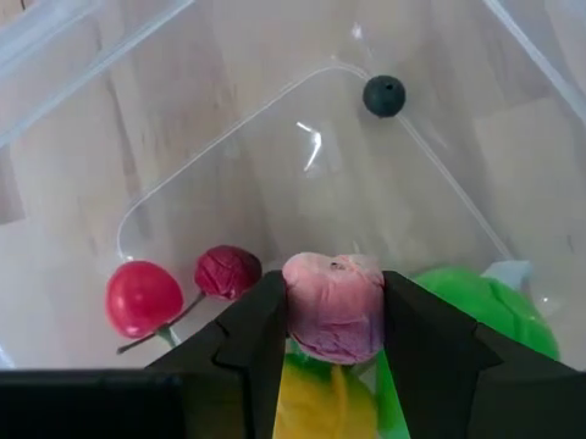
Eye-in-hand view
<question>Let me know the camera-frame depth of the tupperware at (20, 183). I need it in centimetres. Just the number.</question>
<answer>15.4</answer>
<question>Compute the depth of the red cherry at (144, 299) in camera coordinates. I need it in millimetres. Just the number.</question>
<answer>133</answer>
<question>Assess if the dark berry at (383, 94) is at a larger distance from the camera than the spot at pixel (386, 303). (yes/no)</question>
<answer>Yes</answer>
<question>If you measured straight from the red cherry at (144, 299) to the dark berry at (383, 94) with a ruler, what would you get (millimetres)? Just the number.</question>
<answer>110</answer>
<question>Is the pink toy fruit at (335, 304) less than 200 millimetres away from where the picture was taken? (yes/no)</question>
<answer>Yes</answer>
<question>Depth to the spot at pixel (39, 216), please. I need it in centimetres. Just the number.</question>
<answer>15.3</answer>
